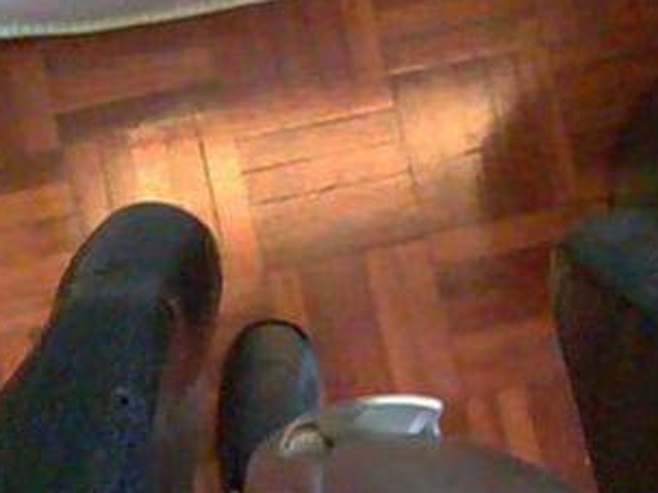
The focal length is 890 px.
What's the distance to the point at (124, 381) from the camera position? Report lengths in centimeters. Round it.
7
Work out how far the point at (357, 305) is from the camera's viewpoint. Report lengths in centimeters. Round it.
64
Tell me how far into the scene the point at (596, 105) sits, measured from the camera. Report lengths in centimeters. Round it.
65
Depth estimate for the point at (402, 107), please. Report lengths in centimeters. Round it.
64
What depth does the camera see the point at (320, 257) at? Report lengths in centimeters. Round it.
64
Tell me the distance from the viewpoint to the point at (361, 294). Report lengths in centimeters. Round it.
64
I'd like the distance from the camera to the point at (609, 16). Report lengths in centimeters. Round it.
65
